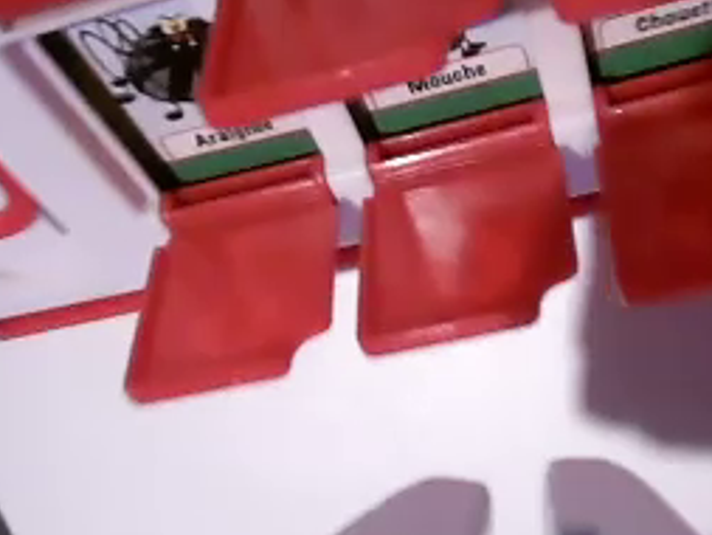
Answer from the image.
true width of the red flap board at (465, 221) ... 27 mm
the red flap board at (465, 221) depth ... 126 mm
